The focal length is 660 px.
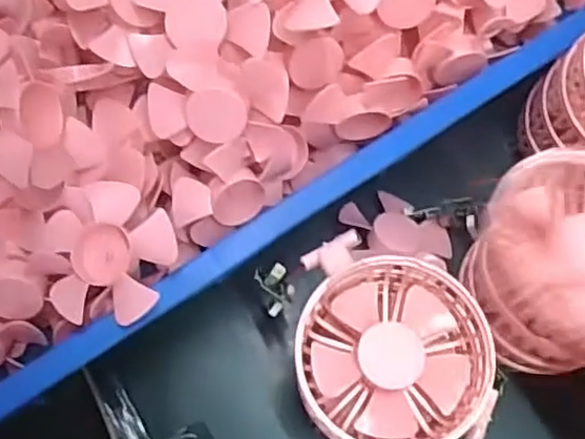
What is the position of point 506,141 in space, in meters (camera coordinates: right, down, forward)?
(0.143, -0.052, 0.446)

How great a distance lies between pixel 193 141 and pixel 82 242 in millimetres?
79

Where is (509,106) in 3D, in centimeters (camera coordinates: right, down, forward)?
(14.4, -7.5, 44.3)

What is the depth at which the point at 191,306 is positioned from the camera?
0.409 metres

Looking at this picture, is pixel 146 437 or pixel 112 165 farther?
pixel 146 437

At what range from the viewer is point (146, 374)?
1.314 feet

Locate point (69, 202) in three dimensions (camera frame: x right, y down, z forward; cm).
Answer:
(-11.7, -0.9, 34.3)

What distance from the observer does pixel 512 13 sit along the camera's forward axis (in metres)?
0.387

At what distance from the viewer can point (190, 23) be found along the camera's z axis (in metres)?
0.334

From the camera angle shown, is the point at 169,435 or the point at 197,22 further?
the point at 169,435

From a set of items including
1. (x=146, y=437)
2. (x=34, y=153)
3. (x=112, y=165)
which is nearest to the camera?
(x=34, y=153)

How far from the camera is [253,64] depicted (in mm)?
348

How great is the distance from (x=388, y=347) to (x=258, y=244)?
89 mm

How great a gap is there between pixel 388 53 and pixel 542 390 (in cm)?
21.9

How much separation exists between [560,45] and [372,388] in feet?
0.749

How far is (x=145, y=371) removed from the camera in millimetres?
401

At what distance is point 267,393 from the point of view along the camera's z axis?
0.394 meters

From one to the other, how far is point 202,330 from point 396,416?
14.1 centimetres

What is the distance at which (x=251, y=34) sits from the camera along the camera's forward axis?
34.2 cm

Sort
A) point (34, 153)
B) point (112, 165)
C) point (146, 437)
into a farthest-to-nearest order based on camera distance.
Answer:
point (146, 437)
point (112, 165)
point (34, 153)

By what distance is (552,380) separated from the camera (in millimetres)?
400

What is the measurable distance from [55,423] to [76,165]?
692mm

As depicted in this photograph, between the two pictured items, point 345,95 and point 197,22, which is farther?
point 345,95
